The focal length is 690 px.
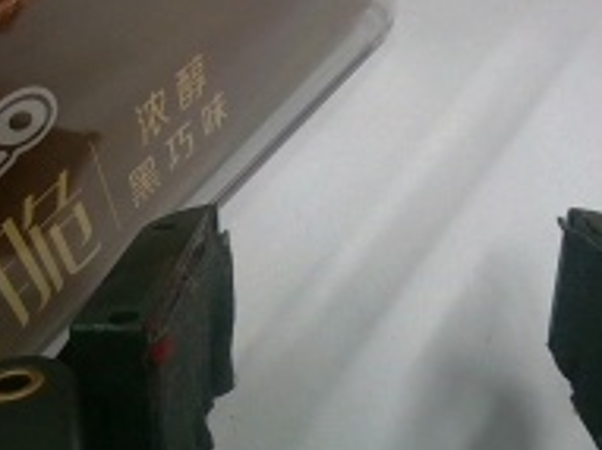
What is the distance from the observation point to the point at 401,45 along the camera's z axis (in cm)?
16.1

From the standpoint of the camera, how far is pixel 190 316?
0.247 feet

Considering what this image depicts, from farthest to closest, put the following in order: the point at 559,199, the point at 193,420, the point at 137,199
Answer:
the point at 559,199 > the point at 137,199 > the point at 193,420

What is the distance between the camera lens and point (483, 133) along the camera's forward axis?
0.146m

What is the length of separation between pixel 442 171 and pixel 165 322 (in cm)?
8.6

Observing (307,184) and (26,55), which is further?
(307,184)

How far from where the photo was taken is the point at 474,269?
12.7 centimetres

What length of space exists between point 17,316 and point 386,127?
0.083 metres

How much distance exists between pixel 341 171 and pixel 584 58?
0.226 ft

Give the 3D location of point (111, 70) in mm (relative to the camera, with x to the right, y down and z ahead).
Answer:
(-25, -20, 91)

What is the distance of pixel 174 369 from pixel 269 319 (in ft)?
0.168

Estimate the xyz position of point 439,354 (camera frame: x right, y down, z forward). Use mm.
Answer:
(24, 22, 117)

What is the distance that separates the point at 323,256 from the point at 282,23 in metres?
0.042

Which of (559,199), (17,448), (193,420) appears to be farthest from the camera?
(559,199)

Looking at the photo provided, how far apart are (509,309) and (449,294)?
0.011 metres

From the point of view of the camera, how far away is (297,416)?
110mm

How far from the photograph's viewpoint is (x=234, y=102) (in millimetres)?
121

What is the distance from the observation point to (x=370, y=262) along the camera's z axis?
0.127 m

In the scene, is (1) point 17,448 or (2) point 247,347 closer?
(1) point 17,448

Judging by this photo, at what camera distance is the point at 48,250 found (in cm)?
9.8

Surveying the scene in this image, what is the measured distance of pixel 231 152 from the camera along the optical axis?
128mm

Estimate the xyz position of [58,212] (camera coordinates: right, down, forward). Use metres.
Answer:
(-0.033, -0.002, 0.096)

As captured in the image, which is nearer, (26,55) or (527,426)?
(26,55)
